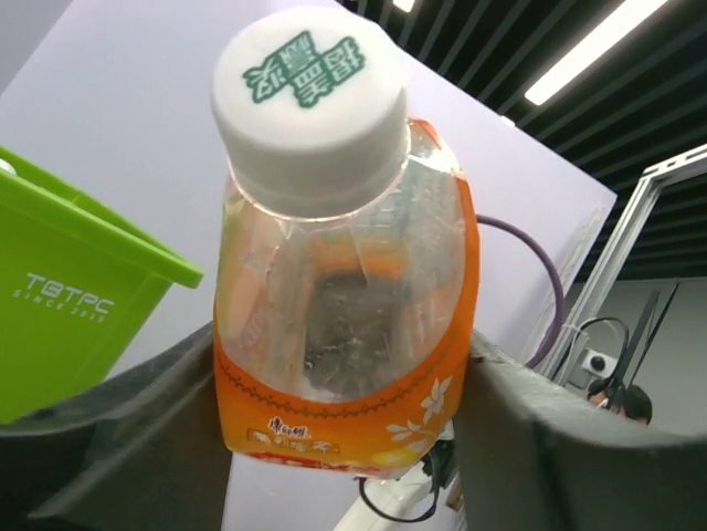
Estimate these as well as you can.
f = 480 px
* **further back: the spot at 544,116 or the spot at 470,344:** spot at 544,116
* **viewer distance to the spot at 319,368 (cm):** 10.0
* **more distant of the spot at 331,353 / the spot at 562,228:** spot at 562,228
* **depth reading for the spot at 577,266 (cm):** 92.4
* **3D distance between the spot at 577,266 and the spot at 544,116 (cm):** 224.9
